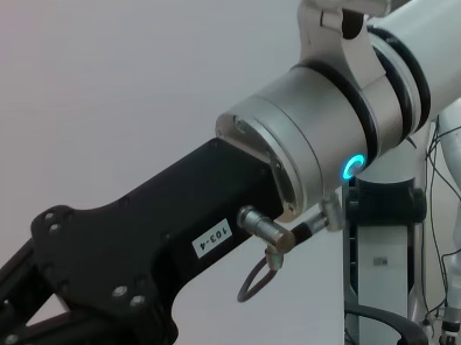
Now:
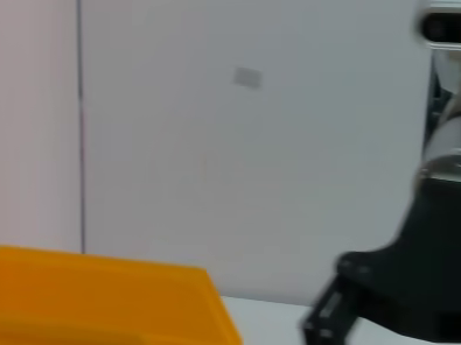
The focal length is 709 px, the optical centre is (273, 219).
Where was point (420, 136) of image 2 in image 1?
[337, 245]
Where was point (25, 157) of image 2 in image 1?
out of view
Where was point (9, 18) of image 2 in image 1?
out of view
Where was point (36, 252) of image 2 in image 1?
out of view
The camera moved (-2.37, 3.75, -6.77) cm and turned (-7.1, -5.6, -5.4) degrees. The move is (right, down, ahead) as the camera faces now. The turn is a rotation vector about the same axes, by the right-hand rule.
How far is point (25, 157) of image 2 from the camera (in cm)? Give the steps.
In image 1: out of view, so can't triangulate
Depth ≈ 74.3 cm
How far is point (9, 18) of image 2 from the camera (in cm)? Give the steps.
In image 1: out of view, so can't triangulate
Depth ≈ 69.2 cm
